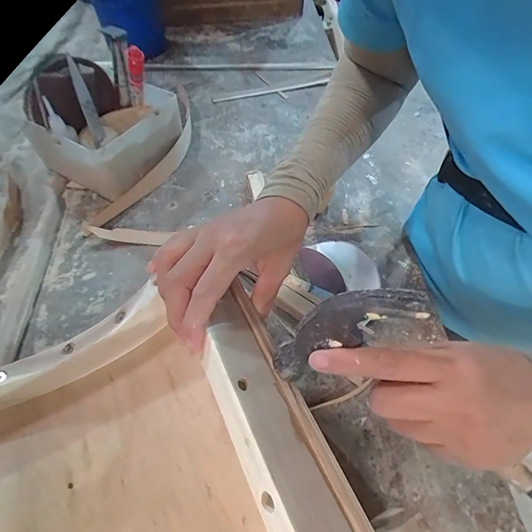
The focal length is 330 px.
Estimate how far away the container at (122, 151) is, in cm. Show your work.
Edge pixels: (29, 85), (164, 157)
Real span ≈ 21.1 cm
Apparent span = √((164 − 29)² + (157 − 85)²) = 153 px
Distance = focal length × real span / apparent span = 330 × 21.1 / 153 = 45.5 cm
